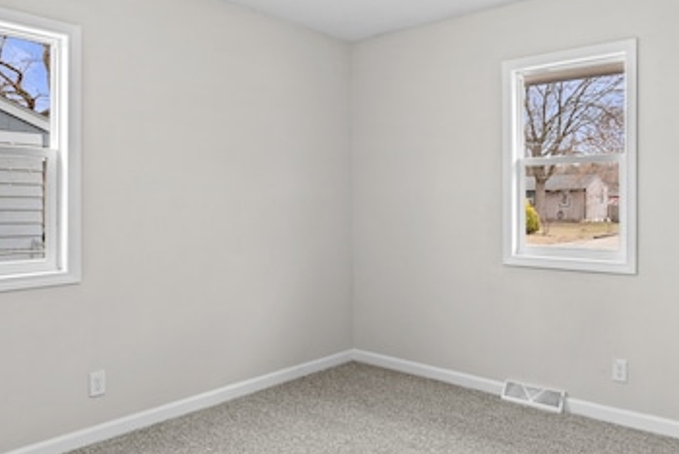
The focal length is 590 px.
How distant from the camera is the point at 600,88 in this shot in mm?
3394

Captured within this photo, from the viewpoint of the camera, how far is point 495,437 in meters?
3.15

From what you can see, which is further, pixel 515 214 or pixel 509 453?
pixel 515 214

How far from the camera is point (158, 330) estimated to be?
3.60 meters

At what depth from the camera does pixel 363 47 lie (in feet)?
15.1

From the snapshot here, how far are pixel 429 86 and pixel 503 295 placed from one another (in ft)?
5.16

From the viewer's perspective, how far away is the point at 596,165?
3426 millimetres

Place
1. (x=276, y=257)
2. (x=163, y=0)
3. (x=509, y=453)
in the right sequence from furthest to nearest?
(x=276, y=257), (x=163, y=0), (x=509, y=453)

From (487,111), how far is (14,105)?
269 centimetres

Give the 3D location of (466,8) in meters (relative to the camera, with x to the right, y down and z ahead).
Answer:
(0.86, -1.45, 3.82)

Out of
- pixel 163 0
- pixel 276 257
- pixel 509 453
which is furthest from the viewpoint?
pixel 276 257

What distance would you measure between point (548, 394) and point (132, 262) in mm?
2583

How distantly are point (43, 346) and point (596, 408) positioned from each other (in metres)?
3.02

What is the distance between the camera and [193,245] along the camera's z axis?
3.76 meters

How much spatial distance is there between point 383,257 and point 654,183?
207cm

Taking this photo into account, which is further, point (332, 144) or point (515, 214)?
point (332, 144)

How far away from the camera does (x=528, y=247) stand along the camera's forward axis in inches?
148

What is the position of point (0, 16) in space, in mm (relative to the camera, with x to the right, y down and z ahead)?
(-1560, -989, 2975)

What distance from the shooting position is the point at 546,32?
352 centimetres

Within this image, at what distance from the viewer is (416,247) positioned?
4313 millimetres

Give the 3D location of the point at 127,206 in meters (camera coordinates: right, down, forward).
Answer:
(-1.15, -0.12, 3.46)

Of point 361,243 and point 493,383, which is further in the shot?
point 361,243

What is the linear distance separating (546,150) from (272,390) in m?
2.42
